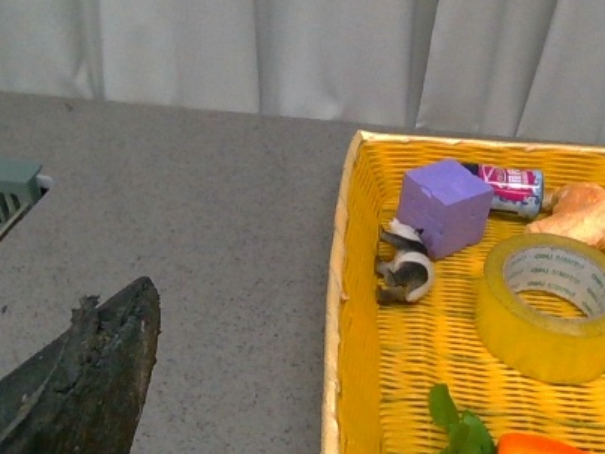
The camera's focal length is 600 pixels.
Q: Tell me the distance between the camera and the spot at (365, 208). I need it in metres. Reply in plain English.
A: Estimated at 0.551 m.
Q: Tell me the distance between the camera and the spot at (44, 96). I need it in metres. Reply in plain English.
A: Estimated at 0.797 m.
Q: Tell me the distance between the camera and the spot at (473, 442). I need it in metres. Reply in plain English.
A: Estimated at 0.340 m.
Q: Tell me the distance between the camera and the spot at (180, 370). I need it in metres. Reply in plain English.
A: Estimated at 0.441 m.
